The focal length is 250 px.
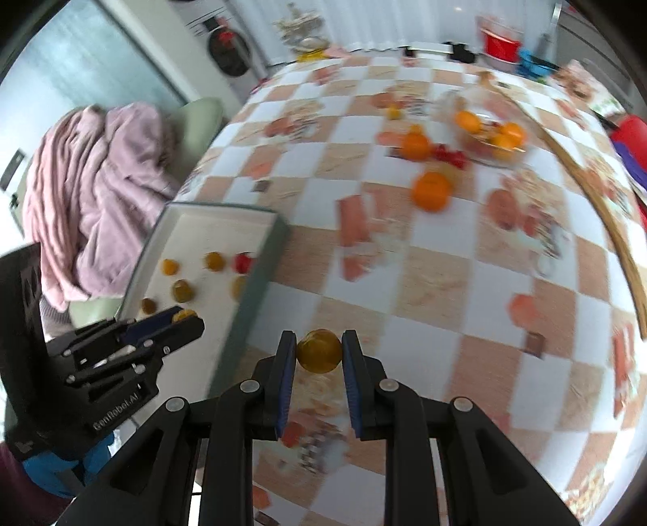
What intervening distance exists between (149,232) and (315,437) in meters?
0.65

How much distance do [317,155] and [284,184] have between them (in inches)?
2.32

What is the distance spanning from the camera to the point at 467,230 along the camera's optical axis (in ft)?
0.66

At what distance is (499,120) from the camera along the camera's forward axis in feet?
0.70

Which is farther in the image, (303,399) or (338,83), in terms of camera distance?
(338,83)

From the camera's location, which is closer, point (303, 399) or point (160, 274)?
point (303, 399)

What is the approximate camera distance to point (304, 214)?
0.27m

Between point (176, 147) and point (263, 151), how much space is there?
560 millimetres

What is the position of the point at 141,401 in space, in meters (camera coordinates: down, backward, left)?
(0.063, -0.091, 0.089)

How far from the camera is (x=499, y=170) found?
0.683 feet

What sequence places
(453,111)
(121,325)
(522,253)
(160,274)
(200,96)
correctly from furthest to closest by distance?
(200,96), (160,274), (453,111), (522,253), (121,325)

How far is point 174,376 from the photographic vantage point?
24.2cm

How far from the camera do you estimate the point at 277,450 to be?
183mm

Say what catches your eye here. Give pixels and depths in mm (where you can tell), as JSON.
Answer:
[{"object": "clear bowl", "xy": [485, 133]}, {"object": "checked tablecloth", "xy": [424, 263], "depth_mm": 205}]

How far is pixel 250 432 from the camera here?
6.2cm

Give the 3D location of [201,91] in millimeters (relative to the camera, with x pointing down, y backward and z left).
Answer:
(-965, -929, 602)

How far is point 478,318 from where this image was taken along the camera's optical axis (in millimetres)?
173

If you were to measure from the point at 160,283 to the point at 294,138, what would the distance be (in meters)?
0.28
